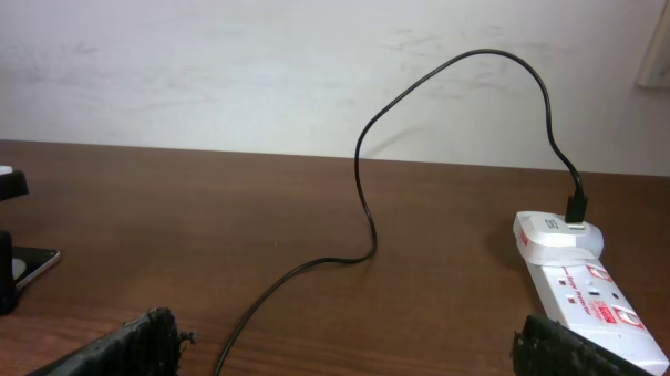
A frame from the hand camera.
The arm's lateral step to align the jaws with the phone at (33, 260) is 33.9 centimeters left.
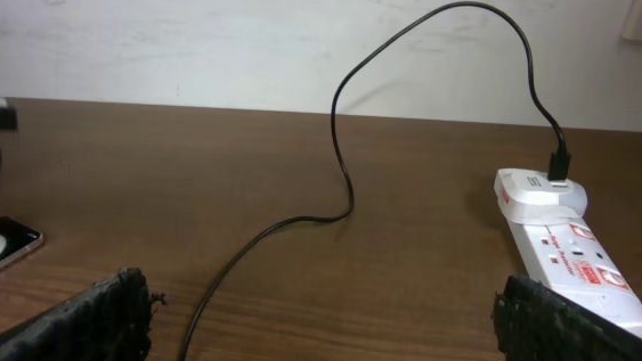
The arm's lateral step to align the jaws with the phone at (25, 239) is 29.3 centimeters left.
